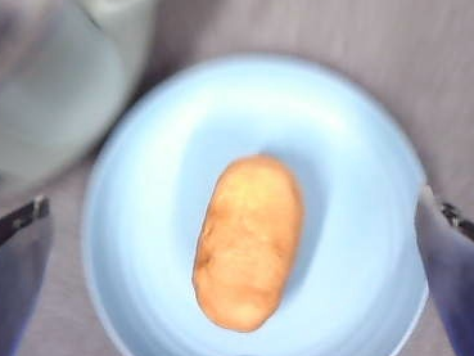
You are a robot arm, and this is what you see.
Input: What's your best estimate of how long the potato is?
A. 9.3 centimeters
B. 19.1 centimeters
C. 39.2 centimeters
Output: A
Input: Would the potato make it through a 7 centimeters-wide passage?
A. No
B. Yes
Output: B
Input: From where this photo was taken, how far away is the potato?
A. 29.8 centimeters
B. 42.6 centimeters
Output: A
